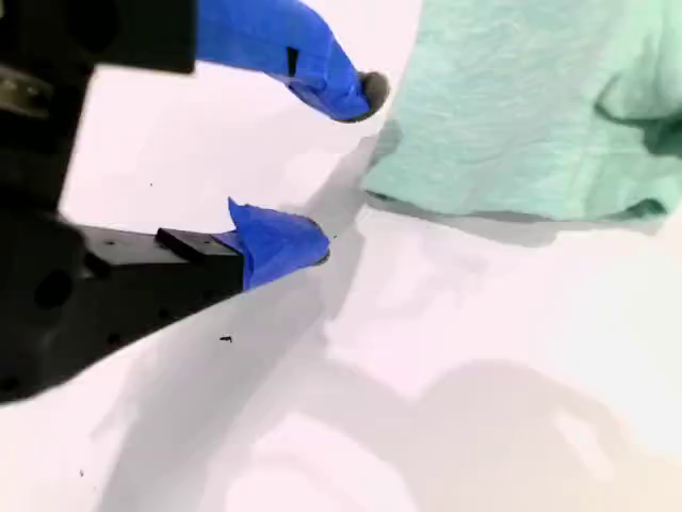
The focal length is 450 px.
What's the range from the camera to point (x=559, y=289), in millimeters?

about 114 millimeters

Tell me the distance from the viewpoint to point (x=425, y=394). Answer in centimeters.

about 12.0 centimeters

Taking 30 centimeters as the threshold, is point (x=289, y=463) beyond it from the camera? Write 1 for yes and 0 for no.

0

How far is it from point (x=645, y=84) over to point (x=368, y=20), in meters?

about 0.118 meters

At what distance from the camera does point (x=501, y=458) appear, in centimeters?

about 10.6 centimeters

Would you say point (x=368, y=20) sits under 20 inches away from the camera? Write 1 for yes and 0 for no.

1

